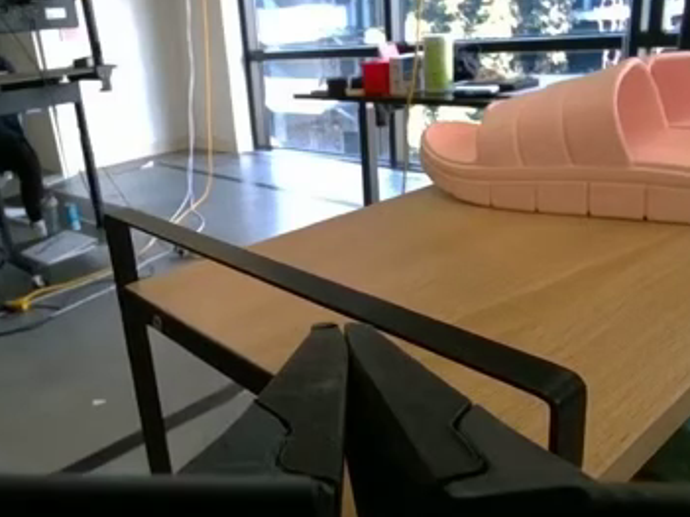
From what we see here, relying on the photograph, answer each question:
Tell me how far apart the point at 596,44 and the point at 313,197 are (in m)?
1.550

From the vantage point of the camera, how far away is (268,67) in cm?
408.6

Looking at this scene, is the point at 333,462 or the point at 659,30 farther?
the point at 659,30

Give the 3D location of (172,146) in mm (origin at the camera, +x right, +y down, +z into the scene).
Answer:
(-1231, -792, 4384)

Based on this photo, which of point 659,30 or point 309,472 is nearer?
point 309,472

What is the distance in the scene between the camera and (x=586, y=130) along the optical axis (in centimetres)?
29.1

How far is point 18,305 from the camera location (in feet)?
7.945

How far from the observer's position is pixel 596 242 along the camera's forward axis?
0.276 metres

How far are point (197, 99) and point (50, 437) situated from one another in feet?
10.536

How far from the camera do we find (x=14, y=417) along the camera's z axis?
1.691m

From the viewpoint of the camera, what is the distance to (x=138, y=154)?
4193 millimetres

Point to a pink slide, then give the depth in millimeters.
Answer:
(673,134), 338 millimeters

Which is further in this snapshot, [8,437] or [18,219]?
[18,219]

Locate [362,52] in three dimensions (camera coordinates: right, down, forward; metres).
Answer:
(0.091, -1.197, 3.682)

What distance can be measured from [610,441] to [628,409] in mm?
15

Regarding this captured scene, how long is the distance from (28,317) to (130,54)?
2.320 meters

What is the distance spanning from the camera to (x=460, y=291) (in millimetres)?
240

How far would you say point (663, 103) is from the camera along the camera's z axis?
1.192 feet
